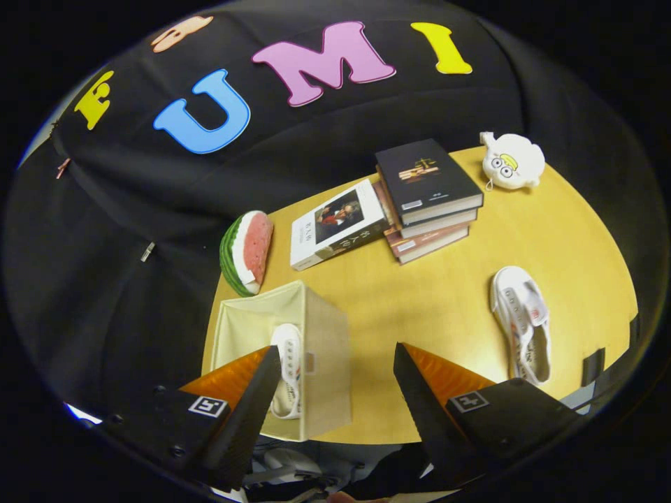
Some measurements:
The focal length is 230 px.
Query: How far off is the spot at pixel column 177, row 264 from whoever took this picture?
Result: Approx. 36.1 inches.
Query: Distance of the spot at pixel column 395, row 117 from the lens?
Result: Approx. 23.4 inches.
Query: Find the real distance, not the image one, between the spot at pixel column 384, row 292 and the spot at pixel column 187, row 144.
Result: Approx. 31.6 inches.
